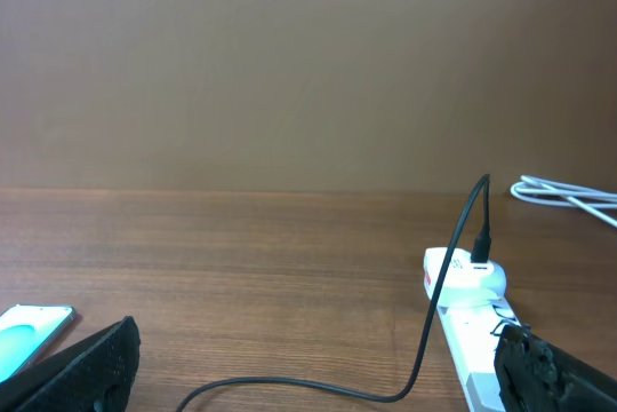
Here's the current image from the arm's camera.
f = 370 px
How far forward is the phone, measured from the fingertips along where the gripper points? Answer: The phone is 6.6 inches ahead.
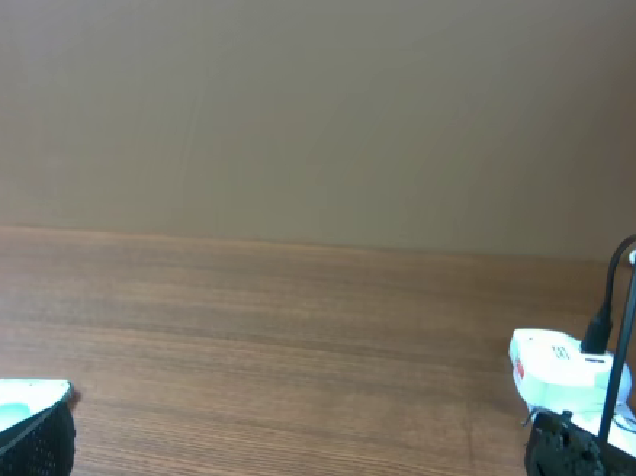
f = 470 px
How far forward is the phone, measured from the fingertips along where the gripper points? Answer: The phone is 8.2 inches ahead.
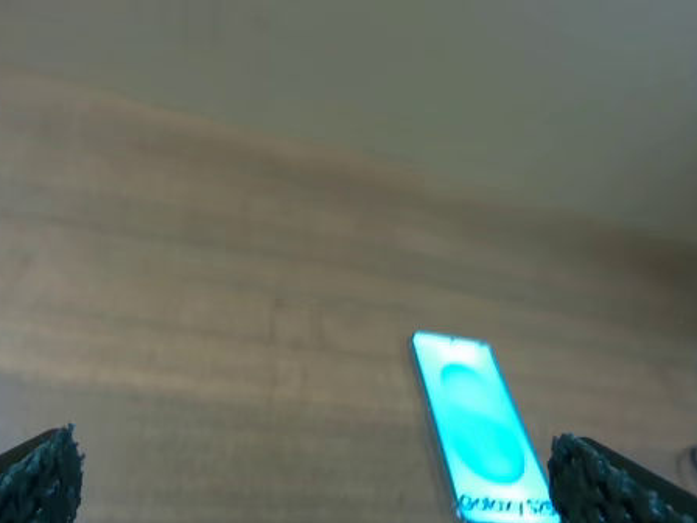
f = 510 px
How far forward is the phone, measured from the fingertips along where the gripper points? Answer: The phone is 6.5 inches ahead.
